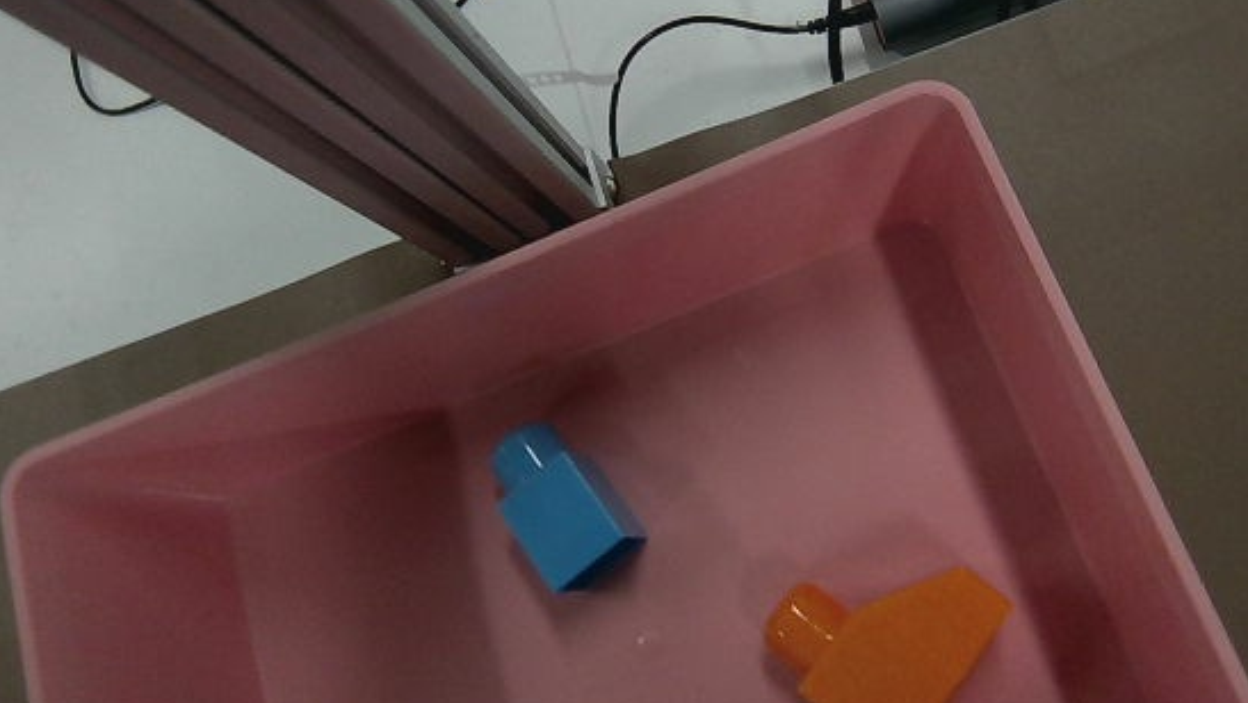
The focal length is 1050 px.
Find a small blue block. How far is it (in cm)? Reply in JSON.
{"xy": [573, 523], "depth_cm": 36.3}
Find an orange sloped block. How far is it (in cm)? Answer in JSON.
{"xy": [893, 660], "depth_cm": 32.7}
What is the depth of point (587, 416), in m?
0.404
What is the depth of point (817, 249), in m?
0.393
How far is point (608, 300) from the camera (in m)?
0.369
